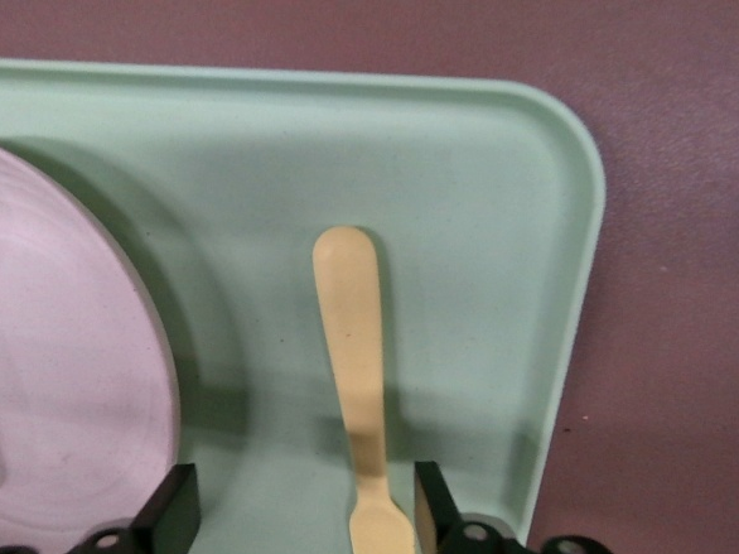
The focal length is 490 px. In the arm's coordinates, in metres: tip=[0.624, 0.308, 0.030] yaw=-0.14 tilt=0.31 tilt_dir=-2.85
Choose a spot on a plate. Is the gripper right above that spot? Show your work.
Plate: pixel (53, 375)
Spot straight below the gripper: (330, 439)
Gap right in the image ≈ -0.128 m
Gap up in the image ≈ 0.015 m
Image right, in the arm's axes = (cos(yaw), sin(yaw)) = (cos(-0.14), sin(-0.14)) = (0.990, -0.140)
Image up, in the arm's axes = (-sin(yaw), cos(yaw)) = (0.140, 0.990)
Move = gap right × image right + gap up × image up = -0.128 × (0.990, -0.140) + 0.015 × (0.140, 0.990) = (-0.125, 0.033) m
Goal = tip + move = (0.624, 0.308) + (-0.125, 0.033) = (0.499, 0.341) m
Distance to move = √((-0.125)² + 0.033²) = 0.129 m
Lined up (within 0.02 m)? 0.129 ≥ 0.02, so no
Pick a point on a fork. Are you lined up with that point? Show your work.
Fork: pixel (344, 259)
Spot straight below the gripper: (330, 439)
Gap right in the image ≈ 0.008 m
Gap up in the image ≈ 0.072 m
Image right, in the arm's axes = (cos(yaw), sin(yaw)) = (cos(-0.14), sin(-0.14)) = (0.990, -0.140)
Image up, in the arm's axes = (-sin(yaw), cos(yaw)) = (0.140, 0.990)
Move = gap right × image right + gap up × image up = 0.008 × (0.990, -0.140) + 0.072 × (0.140, 0.990) = (0.018, 0.070) m
Goal = tip + move = (0.624, 0.308) + (0.018, 0.070) = (0.642, 0.378) m
Distance to move = √(0.018² + 0.070²) = 0.072 m
Lined up (within 0.02 m)? 0.072 ≥ 0.02, so no
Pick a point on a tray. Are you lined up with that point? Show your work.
Tray: pixel (216, 173)
Spot straight below the gripper: (330, 439)
Gap right in the image ≈ -0.042 m
Gap up in the image ≈ 0.101 m
Image right, in the arm's axes = (cos(yaw), sin(yaw)) = (cos(-0.14), sin(-0.14)) = (0.990, -0.140)
Image up, in the arm's axes = (-sin(yaw), cos(yaw)) = (0.140, 0.990)
Move = gap right × image right + gap up × image up = -0.042 × (0.990, -0.140) + 0.101 × (0.140, 0.990) = (-0.027, 0.106) m
Goal = tip + move = (0.624, 0.308) + (-0.027, 0.106) = (0.597, 0.414) m
Distance to move = √((-0.027)² + 0.106²) = 0.109 m
Lined up (within 0.02 m)? 0.109 ≥ 0.02, so no
